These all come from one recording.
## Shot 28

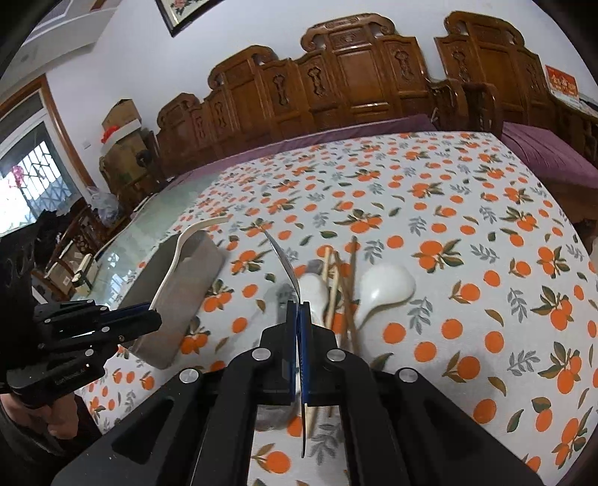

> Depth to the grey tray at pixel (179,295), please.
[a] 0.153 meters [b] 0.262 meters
b
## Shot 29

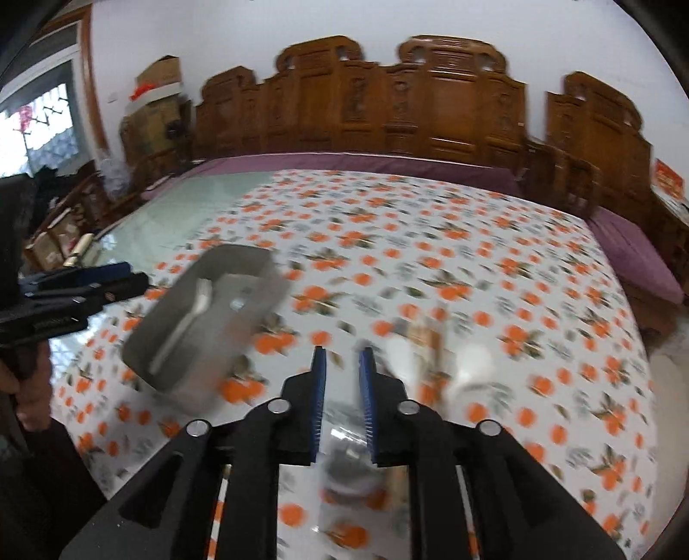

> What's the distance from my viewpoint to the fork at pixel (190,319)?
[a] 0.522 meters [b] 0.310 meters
b
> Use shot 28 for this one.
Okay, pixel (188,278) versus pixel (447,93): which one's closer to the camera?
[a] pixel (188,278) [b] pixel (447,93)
a
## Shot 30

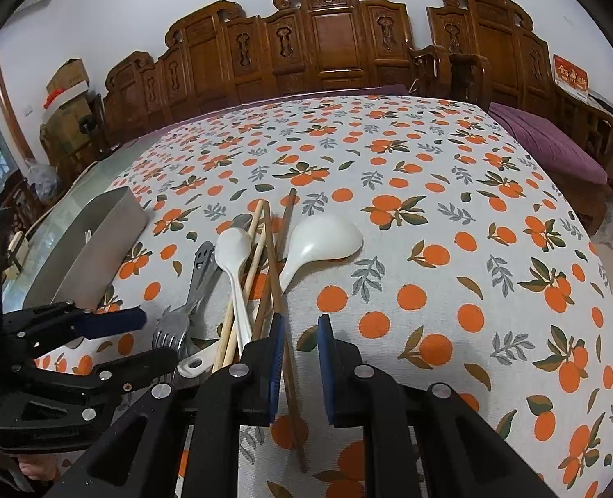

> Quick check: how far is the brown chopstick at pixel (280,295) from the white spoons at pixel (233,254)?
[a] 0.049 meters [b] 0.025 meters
a
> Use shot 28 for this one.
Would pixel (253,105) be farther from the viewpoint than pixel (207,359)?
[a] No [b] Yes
b
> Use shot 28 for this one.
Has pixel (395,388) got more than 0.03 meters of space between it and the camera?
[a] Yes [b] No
a
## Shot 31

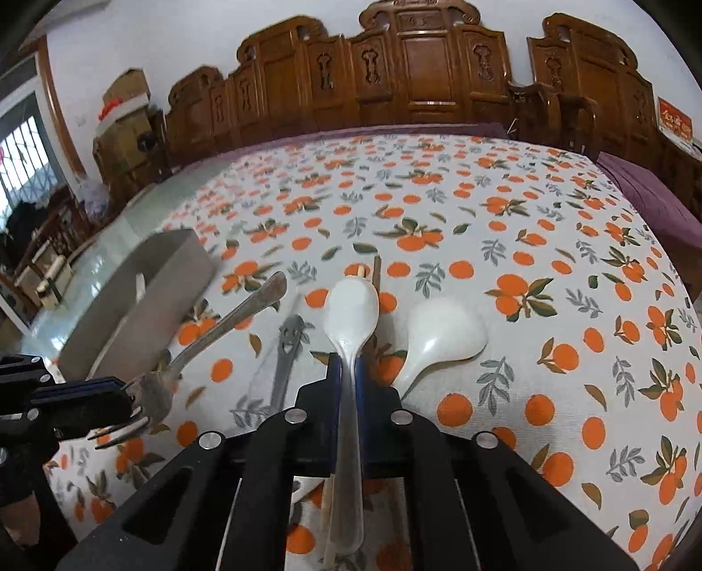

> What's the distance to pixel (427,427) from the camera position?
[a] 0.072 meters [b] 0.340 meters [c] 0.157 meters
a
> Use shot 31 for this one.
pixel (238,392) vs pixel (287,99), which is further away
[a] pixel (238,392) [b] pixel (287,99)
b
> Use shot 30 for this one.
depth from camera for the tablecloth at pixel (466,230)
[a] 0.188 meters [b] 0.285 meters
a
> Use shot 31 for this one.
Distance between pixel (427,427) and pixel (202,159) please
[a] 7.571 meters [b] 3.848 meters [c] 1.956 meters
c
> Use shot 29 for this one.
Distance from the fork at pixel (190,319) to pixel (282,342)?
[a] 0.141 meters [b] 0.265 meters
a
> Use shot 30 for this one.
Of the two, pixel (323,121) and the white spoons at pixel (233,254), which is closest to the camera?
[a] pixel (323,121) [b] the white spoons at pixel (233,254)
b
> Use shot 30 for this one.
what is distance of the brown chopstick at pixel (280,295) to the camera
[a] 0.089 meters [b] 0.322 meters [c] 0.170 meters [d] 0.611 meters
c
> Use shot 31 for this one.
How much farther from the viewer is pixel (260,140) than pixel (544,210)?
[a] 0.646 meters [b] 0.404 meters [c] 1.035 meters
c
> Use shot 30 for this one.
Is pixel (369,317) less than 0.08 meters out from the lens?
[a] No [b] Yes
a
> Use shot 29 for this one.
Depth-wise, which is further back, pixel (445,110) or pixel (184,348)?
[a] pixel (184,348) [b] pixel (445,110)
b
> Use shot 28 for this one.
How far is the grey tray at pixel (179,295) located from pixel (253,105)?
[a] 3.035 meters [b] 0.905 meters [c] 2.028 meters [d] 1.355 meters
d
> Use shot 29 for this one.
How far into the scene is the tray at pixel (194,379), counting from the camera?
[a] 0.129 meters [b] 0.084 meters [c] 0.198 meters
c
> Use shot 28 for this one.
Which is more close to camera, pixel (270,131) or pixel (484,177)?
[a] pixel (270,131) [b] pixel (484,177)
b
